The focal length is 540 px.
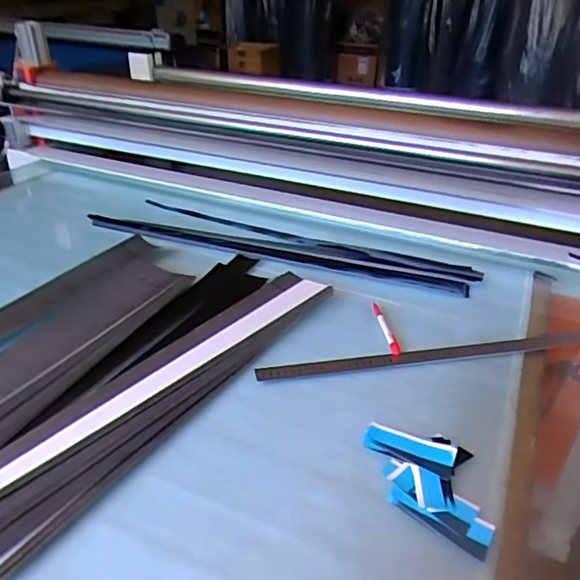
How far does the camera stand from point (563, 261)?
41.18 inches

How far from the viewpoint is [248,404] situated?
26.37 inches

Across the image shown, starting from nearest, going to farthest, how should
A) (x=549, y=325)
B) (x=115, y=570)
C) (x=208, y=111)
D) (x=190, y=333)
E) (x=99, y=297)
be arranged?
(x=115, y=570)
(x=190, y=333)
(x=99, y=297)
(x=549, y=325)
(x=208, y=111)

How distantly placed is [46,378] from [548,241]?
0.940 metres

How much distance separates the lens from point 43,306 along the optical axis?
854 millimetres

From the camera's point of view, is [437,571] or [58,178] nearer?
[437,571]

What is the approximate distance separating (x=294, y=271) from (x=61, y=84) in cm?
107.0

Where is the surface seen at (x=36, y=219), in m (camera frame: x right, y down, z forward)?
(-0.768, -0.213, 1.639)

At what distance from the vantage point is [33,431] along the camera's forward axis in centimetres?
60.7

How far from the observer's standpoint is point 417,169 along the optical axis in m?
1.077

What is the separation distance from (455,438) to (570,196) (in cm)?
61.9

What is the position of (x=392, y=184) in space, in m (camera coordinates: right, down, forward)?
(0.212, -0.217, 1.116)

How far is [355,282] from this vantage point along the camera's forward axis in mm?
927

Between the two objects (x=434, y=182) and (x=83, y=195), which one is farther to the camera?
(x=83, y=195)

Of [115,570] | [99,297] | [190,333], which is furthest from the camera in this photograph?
[99,297]

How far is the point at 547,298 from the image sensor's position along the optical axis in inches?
42.13

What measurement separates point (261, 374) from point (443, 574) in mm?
326

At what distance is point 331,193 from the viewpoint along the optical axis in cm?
124.4

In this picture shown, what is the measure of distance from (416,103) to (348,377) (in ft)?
4.031

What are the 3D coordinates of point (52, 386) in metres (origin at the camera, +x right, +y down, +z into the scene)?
(-0.296, 0.121, 0.674)

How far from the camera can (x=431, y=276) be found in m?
0.954

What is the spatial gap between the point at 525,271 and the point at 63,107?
4.218ft

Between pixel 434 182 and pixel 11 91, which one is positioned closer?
pixel 434 182
